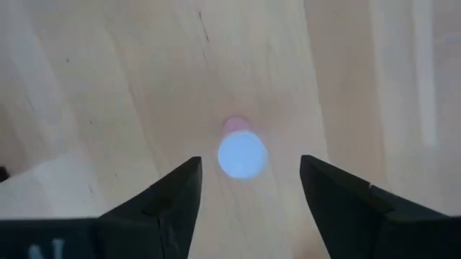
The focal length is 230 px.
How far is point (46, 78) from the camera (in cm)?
17.3
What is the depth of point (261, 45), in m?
0.175
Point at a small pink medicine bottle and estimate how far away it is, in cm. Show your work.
Pixel: (242, 153)
Edge pixels: (220, 143), (267, 155)
Span in pixels = √((267 - 220)² + (155 - 143)²) = 49 px
Physical span ≈ 2.7 cm
Distance from the camera = focal length × physical span / span in pixels = 230 × 2.7 / 49 = 12.7 cm
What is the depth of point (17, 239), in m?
0.034
